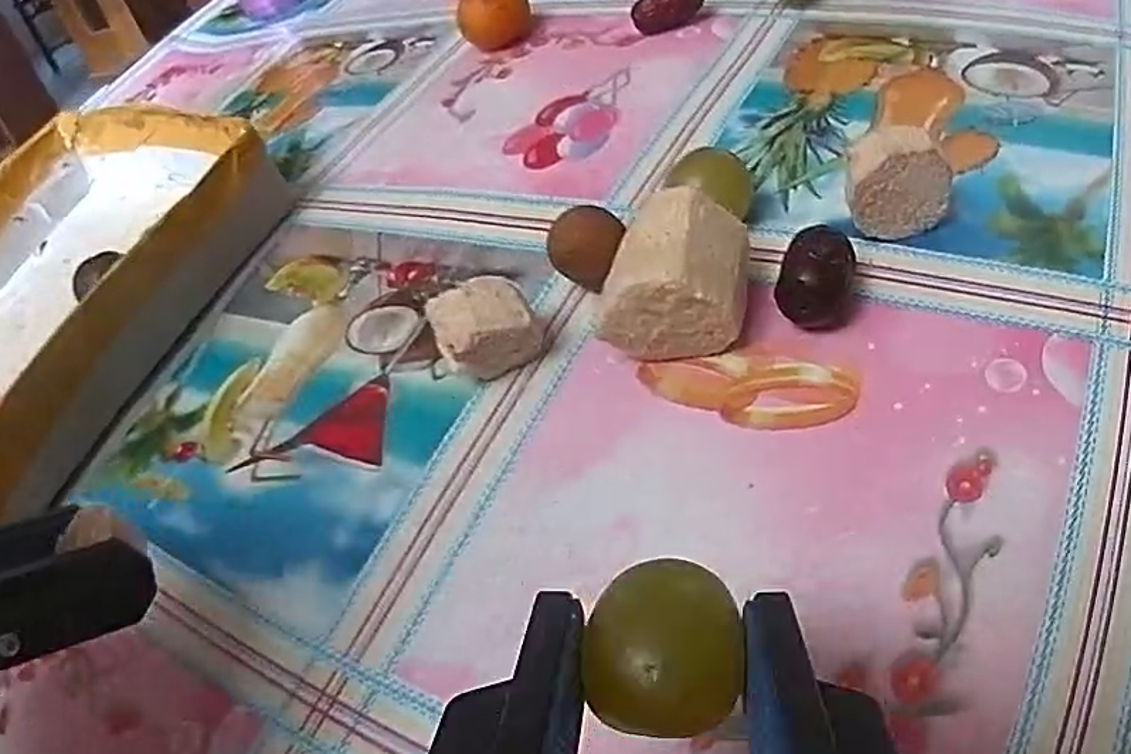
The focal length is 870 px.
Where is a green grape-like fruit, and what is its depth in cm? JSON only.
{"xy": [666, 669], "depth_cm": 10.9}
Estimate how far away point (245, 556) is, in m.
0.204
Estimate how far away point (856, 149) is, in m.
0.212
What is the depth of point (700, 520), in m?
0.183
